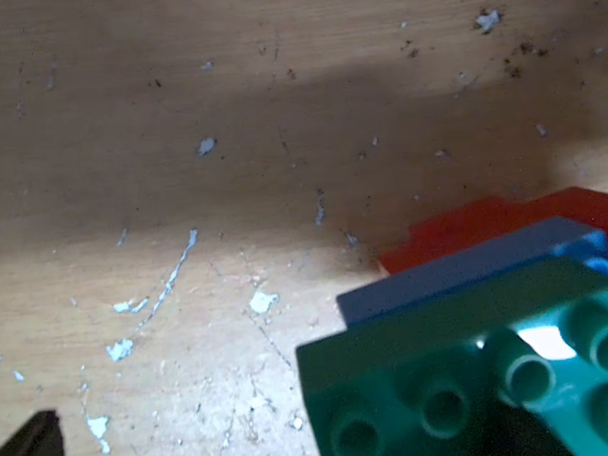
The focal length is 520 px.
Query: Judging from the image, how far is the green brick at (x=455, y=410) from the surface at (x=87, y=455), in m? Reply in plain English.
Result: The straight-line distance between the green brick at (x=455, y=410) and the surface at (x=87, y=455) is 0.139 m.
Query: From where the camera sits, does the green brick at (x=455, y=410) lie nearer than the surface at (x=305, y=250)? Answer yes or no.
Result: yes
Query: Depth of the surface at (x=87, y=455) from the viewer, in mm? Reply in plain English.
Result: The z-distance from the camera to the surface at (x=87, y=455) is 181 mm.
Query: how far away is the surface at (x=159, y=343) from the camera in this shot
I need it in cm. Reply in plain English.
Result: The camera sees the surface at (x=159, y=343) at a depth of 17.6 cm.
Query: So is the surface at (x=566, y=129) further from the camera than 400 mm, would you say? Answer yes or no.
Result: no
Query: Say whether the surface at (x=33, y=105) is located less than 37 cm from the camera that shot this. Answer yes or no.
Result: yes
